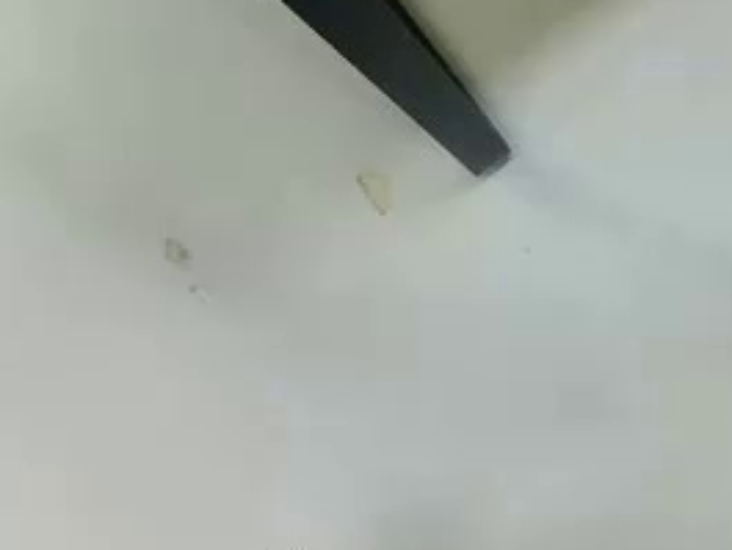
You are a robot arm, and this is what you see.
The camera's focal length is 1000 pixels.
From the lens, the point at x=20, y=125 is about 30.4 centimetres away.
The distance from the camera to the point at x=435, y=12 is 26.2 centimetres.
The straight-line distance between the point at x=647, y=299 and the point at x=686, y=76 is 5.7 centimetres.
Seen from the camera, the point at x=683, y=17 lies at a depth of 24.0 centimetres.
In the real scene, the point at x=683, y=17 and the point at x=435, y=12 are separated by 6.6 centimetres, point to point.
